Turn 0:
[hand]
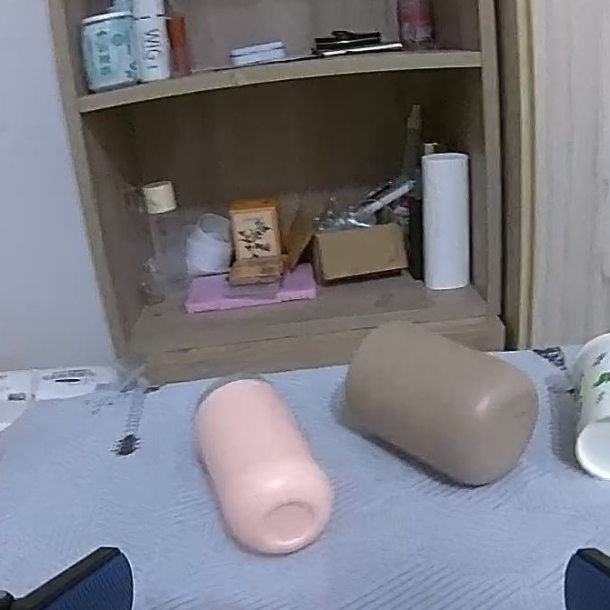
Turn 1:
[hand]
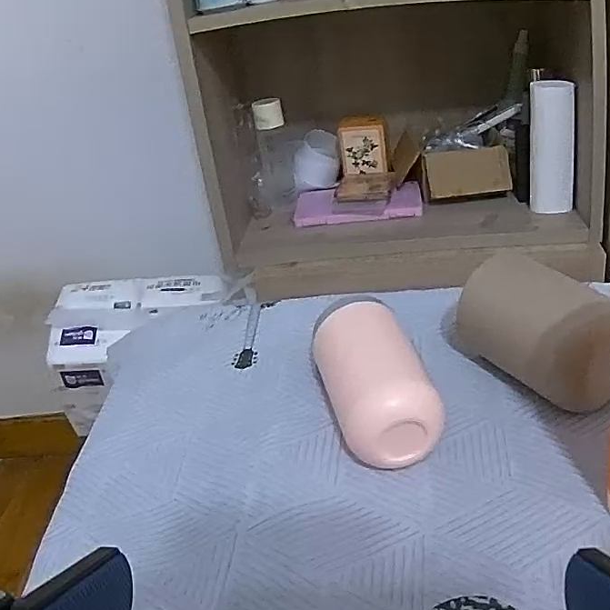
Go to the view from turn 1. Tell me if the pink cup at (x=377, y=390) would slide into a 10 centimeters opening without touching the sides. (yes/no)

yes

